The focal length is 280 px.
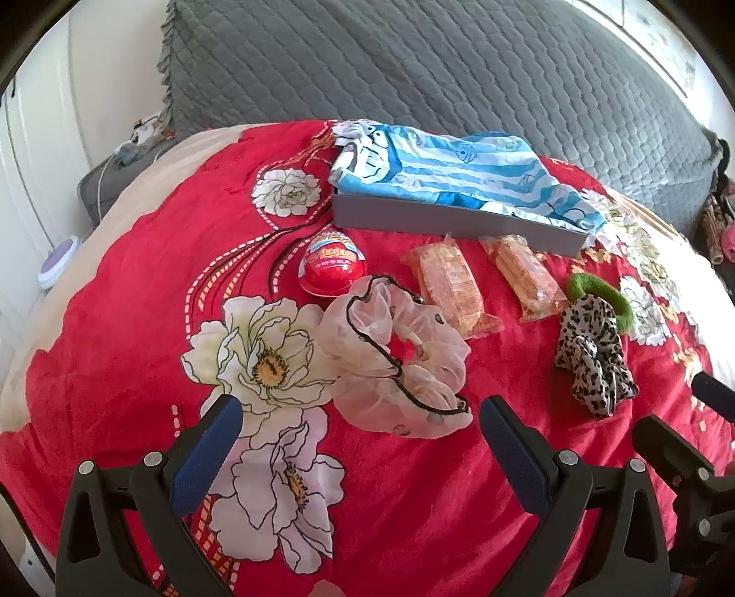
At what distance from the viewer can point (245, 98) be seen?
1.594ft

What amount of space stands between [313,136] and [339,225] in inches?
11.09

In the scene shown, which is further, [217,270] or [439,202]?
[439,202]

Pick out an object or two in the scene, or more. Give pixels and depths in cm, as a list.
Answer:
- sheer pale scrunchie (394, 362): 14.0 cm

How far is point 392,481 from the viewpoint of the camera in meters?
0.137

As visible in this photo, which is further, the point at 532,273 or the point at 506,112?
the point at 506,112

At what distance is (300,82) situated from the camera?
0.475 meters

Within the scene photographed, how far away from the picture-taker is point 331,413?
0.153 meters

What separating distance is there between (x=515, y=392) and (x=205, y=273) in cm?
25.2

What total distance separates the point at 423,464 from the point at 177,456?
0.417ft

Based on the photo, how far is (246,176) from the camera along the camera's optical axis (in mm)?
309

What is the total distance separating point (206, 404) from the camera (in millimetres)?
149

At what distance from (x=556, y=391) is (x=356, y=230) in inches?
9.15

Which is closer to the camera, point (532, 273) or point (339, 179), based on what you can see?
point (532, 273)

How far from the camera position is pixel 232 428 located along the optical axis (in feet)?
0.304

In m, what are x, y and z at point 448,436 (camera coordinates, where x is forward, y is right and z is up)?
(0.152, 0.050, -0.072)

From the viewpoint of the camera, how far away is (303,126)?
448 millimetres

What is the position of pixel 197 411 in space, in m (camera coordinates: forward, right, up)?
(0.145, -0.102, -0.059)
